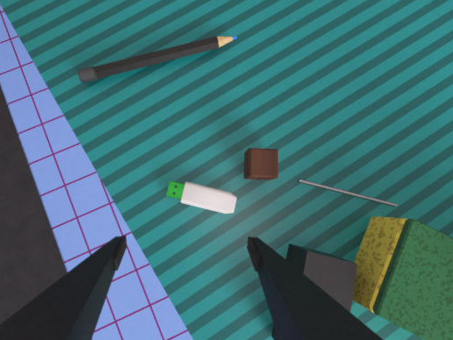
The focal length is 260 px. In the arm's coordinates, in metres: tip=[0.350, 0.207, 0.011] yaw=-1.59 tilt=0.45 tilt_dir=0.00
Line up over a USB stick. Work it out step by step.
USB stick: pixel (202, 197)
Spot straight below the gripper: (188, 228)
Gap right in the picture ≈ 0.011 m
Gap up in the picture ≈ 0.024 m
Picture right, in the arm's axes = (cos(yaw), sin(yaw)) = (cos(-1.59), sin(-1.59)) = (-0.019, -1.000)
Picture up, in the arm's axes = (-sin(yaw), cos(yaw)) = (1.000, -0.019)
Move = gap right × picture right + gap up × picture up = 0.011 × (-0.019, -1.000) + 0.024 × (1.000, -0.019) = (0.024, -0.011) m
New position = tip + move = (0.350, 0.207) + (0.024, -0.011) = (0.374, 0.196) m
Distance to move = √(0.024² + (-0.011)²) = 0.026 m
Lined up to begin with (within 0.02 m)? 0.026 ≥ 0.02, so no
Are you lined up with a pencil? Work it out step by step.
Pencil: pixel (152, 58)
Spot straight below the gripper: (188, 228)
Gap right in the picture ≈ -0.032 m
Gap up in the picture ≈ 0.136 m
Picture right, in the arm's axes = (cos(yaw), sin(yaw)) = (cos(-1.59), sin(-1.59)) = (-0.019, -1.000)
Picture up, in the arm's axes = (-sin(yaw), cos(yaw)) = (1.000, -0.019)
Move = gap right × picture right + gap up × picture up = -0.032 × (-0.019, -1.000) + 0.136 × (1.000, -0.019) = (0.137, 0.029) m
New position = tip + move = (0.350, 0.207) + (0.137, 0.029) = (0.487, 0.236) m
Distance to move = √(0.137² + 0.029²) = 0.140 m
Lined up (within 0.02 m)? 0.140 ≥ 0.02, so no
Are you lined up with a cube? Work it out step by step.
Cube: pixel (260, 164)
Spot straight below the gripper: (188, 228)
Gap right in the picture ≈ 0.052 m
Gap up in the picture ≈ 0.048 m
Picture right, in the arm's axes = (cos(yaw), sin(yaw)) = (cos(-1.59), sin(-1.59)) = (-0.019, -1.000)
Picture up, in the arm's axes = (-sin(yaw), cos(yaw)) = (1.000, -0.019)
Move = gap right × picture right + gap up × picture up = 0.052 × (-0.019, -1.000) + 0.048 × (1.000, -0.019) = (0.047, -0.053) m
New position = tip + move = (0.350, 0.207) + (0.047, -0.053) = (0.397, 0.154) m
Distance to move = √(0.047² + (-0.053)²) = 0.071 m
Lined up (within 0.02 m)? 0.071 ≥ 0.02, so no
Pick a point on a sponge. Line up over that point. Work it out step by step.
Sponge: pixel (421, 283)
Spot straight below the gripper: (188, 228)
Gap right in the picture ≈ 0.146 m
Gap up in the picture ≈ -0.028 m
Picture right, in the arm's axes = (cos(yaw), sin(yaw)) = (cos(-1.59), sin(-1.59)) = (-0.019, -1.000)
Picture up, in the arm's axes = (-sin(yaw), cos(yaw)) = (1.000, -0.019)
Move = gap right × picture right + gap up × picture up = 0.146 × (-0.019, -1.000) + (-0.028) × (1.000, -0.019) = (-0.031, -0.145) m
New position = tip + move = (0.350, 0.207) + (-0.031, -0.145) = (0.319, 0.062) m
Distance to move = √((-0.031)² + (-0.145)²) = 0.148 m
Lined up to begin with (within 0.02 m)? 0.148 ≥ 0.02, so no
